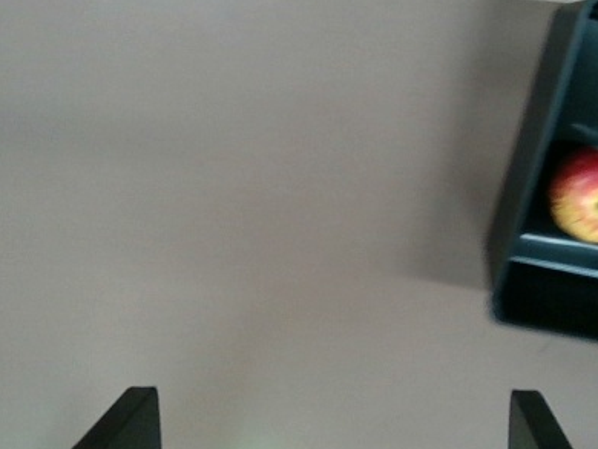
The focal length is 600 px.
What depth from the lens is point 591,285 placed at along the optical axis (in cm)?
50.3

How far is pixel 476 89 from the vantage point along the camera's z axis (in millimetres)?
468

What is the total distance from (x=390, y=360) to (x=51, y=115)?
15.01 inches

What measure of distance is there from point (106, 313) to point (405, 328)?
0.292 meters

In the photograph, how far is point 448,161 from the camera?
19.53 inches

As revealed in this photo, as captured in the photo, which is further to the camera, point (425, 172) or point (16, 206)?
point (16, 206)

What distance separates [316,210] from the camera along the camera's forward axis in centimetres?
53.2

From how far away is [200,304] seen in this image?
1.935ft

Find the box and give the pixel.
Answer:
(529,204)

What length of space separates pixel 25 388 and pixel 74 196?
23.3 cm

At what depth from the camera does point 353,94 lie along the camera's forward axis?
0.486 m

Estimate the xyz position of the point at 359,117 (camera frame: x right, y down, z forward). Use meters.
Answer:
(0.051, -0.090, 0.493)

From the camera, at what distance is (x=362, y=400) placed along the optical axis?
60.5 centimetres

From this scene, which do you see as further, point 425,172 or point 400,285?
point 400,285

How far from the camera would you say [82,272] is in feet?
1.953

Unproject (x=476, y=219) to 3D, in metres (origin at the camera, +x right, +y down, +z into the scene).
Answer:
(0.157, -0.004, 0.513)

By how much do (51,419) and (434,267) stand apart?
0.442m

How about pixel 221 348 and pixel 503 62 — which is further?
pixel 221 348
